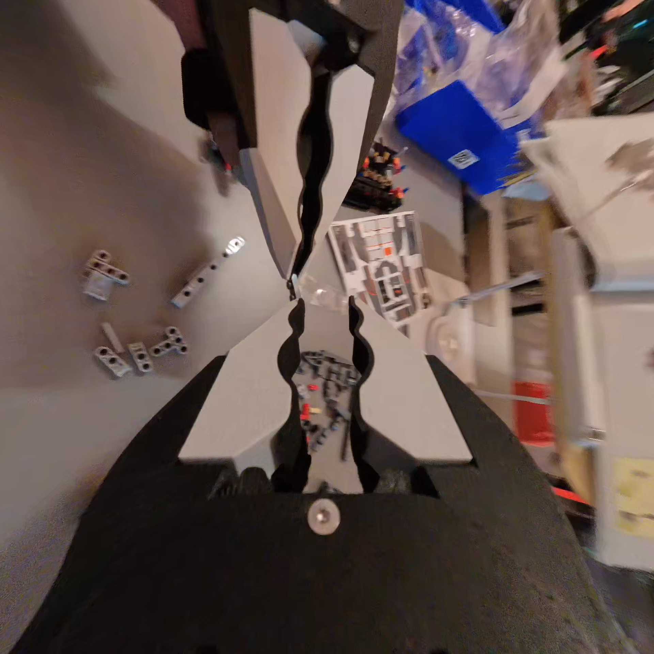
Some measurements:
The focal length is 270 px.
(1) In this photo, does point (16, 139) lie less than 20 in from the point the shot was taken from? (Y/N)
Solution: Y
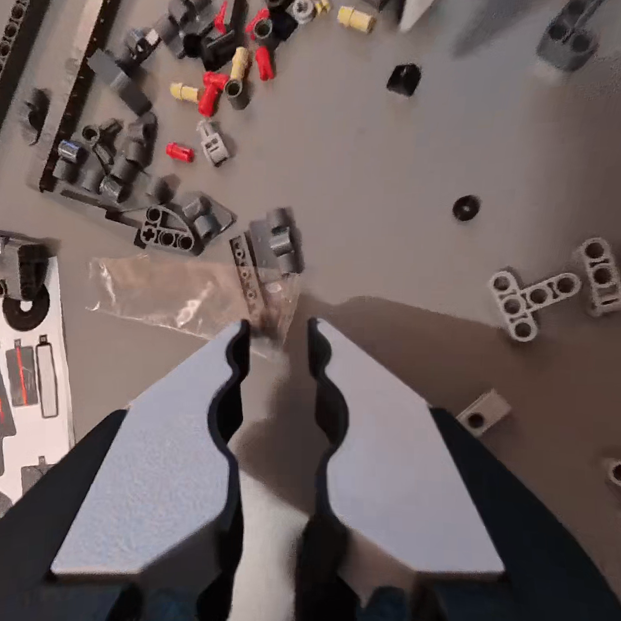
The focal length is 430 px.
(2) In this photo, does point (308, 510) lie less than 10 in from the point the shot was taken from? (Y/N)
Solution: Y
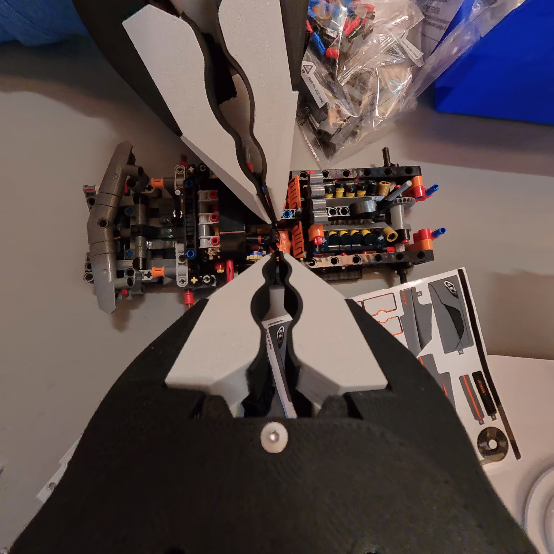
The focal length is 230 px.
(3) In this photo, does point (207, 376) lie less than 4.9 in from the point the shot was taken from? (Y/N)
Solution: Y
